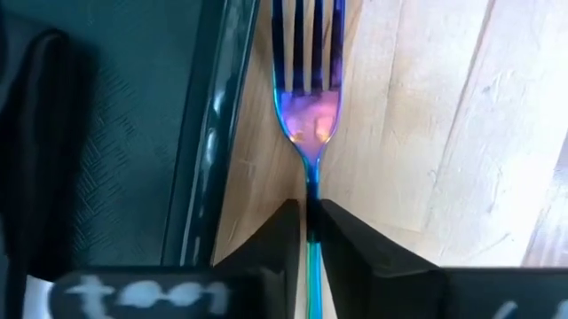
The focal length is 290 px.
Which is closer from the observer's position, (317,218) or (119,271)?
(119,271)

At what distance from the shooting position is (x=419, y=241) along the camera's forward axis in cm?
9.7

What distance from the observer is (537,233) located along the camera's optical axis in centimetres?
9.8

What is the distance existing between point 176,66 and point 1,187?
0.061m

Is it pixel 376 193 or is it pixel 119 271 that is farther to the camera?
pixel 376 193

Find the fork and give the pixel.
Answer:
(309, 115)

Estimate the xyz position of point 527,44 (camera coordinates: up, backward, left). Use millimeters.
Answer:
(37, -90, -76)

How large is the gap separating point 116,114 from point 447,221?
11.1 centimetres

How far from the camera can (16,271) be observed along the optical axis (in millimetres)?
90

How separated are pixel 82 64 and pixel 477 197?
0.427ft

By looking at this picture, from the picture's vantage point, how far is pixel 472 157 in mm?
91

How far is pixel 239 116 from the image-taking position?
0.088 meters

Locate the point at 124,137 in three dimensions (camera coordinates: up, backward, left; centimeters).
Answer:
(0.8, -8.9, 5.0)

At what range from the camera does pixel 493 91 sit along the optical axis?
0.300 feet

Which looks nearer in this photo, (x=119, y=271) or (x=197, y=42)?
(x=119, y=271)

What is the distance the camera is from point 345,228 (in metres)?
0.079

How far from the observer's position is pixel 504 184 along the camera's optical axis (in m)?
0.092

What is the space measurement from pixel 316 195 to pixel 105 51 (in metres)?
0.078
